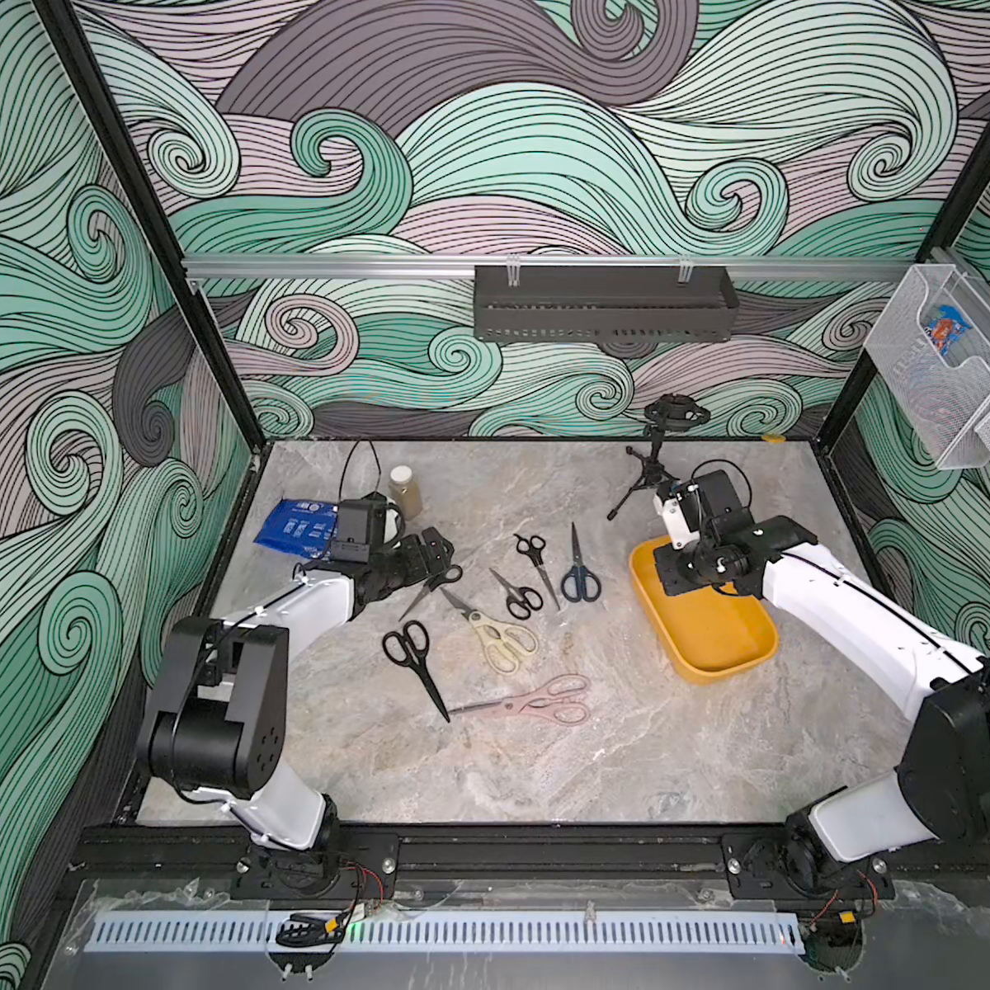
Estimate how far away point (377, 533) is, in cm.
77.7
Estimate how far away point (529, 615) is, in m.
0.98
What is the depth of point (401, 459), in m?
1.21
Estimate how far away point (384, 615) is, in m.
0.98
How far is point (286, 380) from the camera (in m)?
1.17
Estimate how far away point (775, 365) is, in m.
1.15
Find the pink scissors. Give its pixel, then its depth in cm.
(552, 700), 88.5 cm
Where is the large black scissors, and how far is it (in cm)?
(409, 648), 94.0 cm
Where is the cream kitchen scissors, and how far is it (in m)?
(502, 643), 0.938 m
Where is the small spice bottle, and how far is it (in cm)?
(407, 492), 104.8 cm
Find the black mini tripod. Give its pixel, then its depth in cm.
(672, 411), 88.6 cm
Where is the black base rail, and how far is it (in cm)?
(181, 856), 76.0 cm
